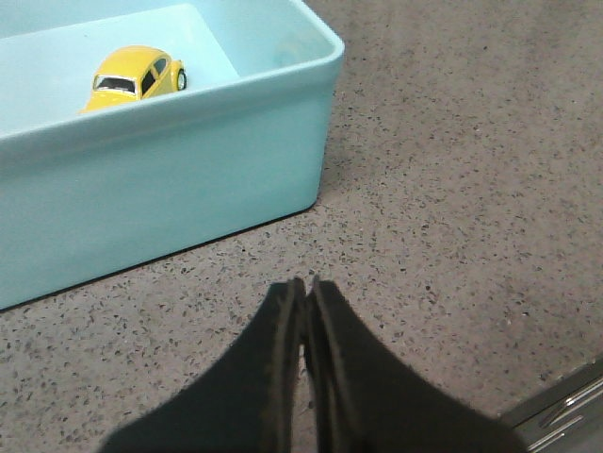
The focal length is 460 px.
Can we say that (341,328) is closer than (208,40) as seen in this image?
Yes

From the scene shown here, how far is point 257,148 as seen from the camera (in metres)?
0.219

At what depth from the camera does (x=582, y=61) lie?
15.24 inches

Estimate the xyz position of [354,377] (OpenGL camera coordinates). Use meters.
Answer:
(0.008, -0.027, -0.074)

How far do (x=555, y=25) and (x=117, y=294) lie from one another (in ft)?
1.426

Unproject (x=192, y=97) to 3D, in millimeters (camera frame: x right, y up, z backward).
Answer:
(-43, 42, -182)

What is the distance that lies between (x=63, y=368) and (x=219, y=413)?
0.605 ft

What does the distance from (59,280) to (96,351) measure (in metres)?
0.041

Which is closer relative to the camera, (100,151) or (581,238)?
(100,151)

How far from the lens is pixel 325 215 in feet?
0.901

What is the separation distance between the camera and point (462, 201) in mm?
281

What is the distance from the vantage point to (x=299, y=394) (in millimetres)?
203

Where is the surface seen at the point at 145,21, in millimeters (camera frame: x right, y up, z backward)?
(-146, 171, -433)

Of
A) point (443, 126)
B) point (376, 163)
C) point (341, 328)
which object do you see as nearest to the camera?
point (341, 328)

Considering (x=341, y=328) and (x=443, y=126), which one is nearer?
(x=341, y=328)

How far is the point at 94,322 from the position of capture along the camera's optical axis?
0.748ft

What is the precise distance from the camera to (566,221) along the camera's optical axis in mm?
270

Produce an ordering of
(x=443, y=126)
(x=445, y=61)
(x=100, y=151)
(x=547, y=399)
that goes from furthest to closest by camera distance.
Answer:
(x=445, y=61) > (x=443, y=126) > (x=547, y=399) > (x=100, y=151)

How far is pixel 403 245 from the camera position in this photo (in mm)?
259

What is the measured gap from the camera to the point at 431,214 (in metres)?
0.274

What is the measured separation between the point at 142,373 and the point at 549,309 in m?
0.198

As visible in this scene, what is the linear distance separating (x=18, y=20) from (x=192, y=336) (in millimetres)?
355

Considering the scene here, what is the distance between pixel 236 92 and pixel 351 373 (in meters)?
0.140
